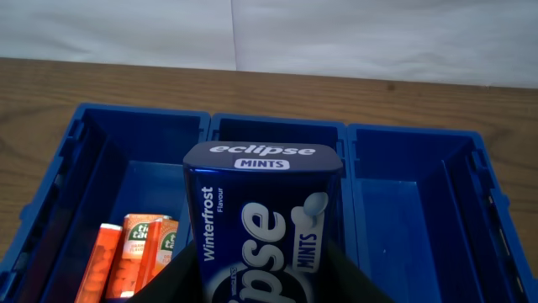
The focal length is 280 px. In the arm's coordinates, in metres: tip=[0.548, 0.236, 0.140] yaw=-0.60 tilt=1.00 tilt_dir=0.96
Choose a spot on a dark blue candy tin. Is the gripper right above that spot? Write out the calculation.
Dark blue candy tin: pixel (262, 194)
Where the gripper would land: (268, 238)
Error right in the image ≈ -0.002 m
Error up in the image ≈ 0.000 m
Image right, in the arm's axes = (cos(yaw), sin(yaw)) = (cos(-0.60), sin(-0.60)) = (0.825, -0.565)
Image up, in the arm's axes = (-sin(yaw), cos(yaw)) = (0.565, 0.825)
Move = error right × image right + error up × image up = -0.002 × (0.825, -0.565) + 0.000 × (0.565, 0.825) = (-0.002, 0.001) m
Goal = tip + move = (0.548, 0.236) + (-0.002, 0.001) = (0.546, 0.237) m
Distance to move = √((-0.002)² + 0.001²) = 0.002 m
Lined up (within 0.02 m)? 0.002 < 0.02, so yes
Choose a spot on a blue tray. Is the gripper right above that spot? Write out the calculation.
Blue tray: pixel (417, 134)
Where the gripper would land: (268, 238)
Error right in the image ≈ 0.111 m
Error up in the image ≈ 0.094 m
Image right, in the arm's axes = (cos(yaw), sin(yaw)) = (cos(-0.60), sin(-0.60)) = (0.825, -0.565)
Image up, in the arm's axes = (-sin(yaw), cos(yaw)) = (0.565, 0.825)
Move = error right × image right + error up × image up = 0.111 × (0.825, -0.565) + 0.094 × (0.565, 0.825) = (0.145, 0.015) m
Goal = tip + move = (0.548, 0.236) + (0.145, 0.015) = (0.693, 0.251) m
Distance to move = √(0.145² + 0.015²) = 0.146 m
Lined up (within 0.02 m)? 0.146 ≥ 0.02, so no
